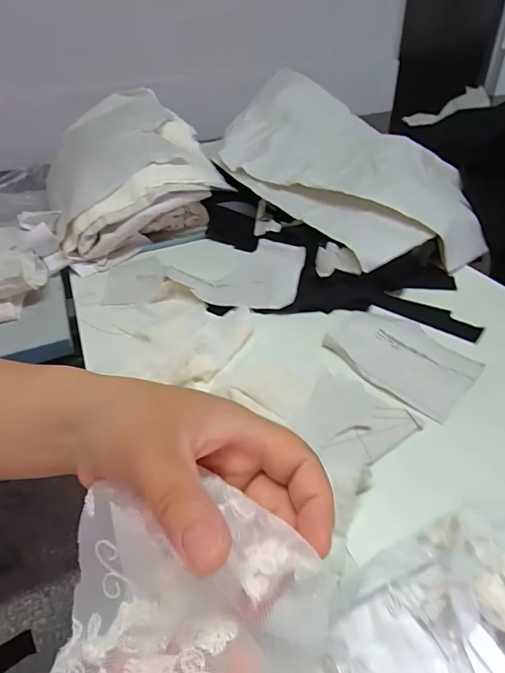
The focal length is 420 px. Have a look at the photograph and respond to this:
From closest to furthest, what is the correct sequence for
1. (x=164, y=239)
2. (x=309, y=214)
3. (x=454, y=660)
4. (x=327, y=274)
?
(x=454, y=660), (x=327, y=274), (x=309, y=214), (x=164, y=239)

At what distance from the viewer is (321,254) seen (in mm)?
562

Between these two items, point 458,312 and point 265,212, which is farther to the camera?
point 265,212

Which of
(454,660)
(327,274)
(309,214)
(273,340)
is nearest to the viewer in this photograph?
(454,660)

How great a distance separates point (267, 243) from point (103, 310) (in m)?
0.251

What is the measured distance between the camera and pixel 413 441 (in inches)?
14.84

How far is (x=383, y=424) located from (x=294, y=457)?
0.217 metres

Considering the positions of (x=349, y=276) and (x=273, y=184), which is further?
(x=273, y=184)

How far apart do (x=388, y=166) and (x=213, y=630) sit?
25.47 inches

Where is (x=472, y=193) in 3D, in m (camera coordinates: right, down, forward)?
(0.463, -0.301, 0.883)

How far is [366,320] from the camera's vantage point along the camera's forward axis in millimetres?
513

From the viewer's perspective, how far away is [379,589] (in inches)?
7.83

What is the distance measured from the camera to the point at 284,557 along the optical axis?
15.3 centimetres

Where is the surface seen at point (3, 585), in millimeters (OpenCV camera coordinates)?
(-606, 606, 1018)

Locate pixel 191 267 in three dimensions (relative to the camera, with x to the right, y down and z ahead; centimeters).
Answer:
(-9.2, -10.5, 63.3)

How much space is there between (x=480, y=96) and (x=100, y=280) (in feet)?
4.063

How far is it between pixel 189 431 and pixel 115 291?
1.540ft

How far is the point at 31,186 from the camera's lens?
0.905 m

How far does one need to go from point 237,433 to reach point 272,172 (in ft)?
1.951

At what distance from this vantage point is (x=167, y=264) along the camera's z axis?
2.081ft

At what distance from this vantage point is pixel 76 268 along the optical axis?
644mm

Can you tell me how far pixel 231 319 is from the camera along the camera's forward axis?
529 mm
